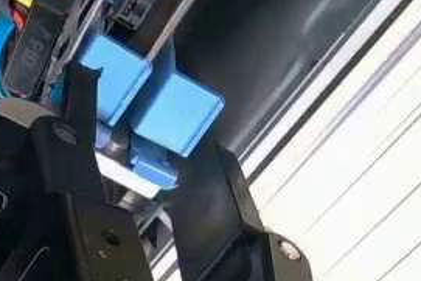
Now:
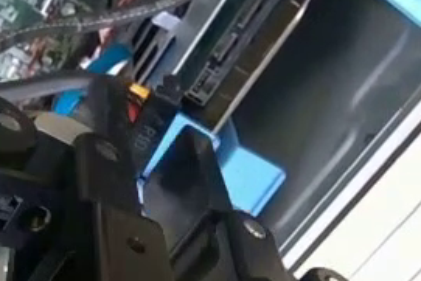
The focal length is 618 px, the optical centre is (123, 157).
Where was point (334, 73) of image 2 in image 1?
out of view
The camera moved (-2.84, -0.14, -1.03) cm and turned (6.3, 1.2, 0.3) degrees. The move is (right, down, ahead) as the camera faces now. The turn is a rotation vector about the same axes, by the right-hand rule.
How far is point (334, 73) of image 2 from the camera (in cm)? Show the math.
Match in image 1: out of view, so can't triangulate
Depth by eye ≈ 25.9 cm
